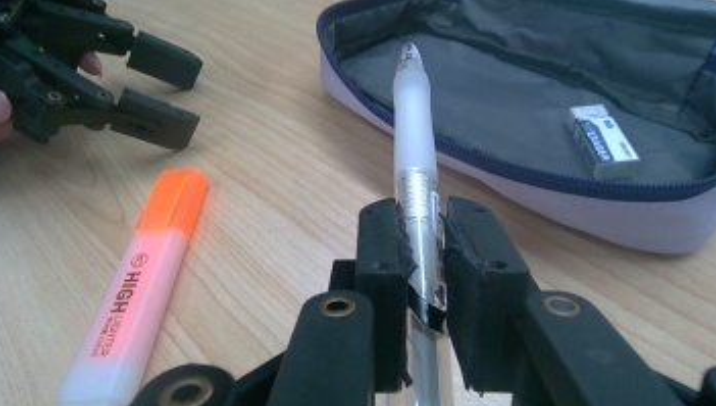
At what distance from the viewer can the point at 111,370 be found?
16.2cm

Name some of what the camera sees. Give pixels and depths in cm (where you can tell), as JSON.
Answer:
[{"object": "clear white pen", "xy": [411, 119]}, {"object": "small white eraser", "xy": [602, 135], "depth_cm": 20.1}]

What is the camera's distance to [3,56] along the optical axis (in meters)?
0.21

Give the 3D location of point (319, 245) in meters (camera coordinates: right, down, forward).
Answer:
(-0.017, 0.020, 0.204)

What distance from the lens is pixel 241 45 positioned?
338 mm

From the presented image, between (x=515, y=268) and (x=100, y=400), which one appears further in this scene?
(x=100, y=400)

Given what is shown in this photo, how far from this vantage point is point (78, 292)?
20.4cm

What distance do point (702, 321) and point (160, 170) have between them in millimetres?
265

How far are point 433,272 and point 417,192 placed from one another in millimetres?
21

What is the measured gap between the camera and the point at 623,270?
0.17m

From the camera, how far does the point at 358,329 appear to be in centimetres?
6.4

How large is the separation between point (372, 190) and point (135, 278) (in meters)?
0.11

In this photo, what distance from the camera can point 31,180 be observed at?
263 mm

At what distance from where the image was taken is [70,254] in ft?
0.72

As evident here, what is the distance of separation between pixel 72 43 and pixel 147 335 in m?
0.19

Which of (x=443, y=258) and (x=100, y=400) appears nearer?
(x=443, y=258)

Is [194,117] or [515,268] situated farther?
[194,117]

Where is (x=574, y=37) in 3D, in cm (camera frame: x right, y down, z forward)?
(12.7, -9.7, 25.2)
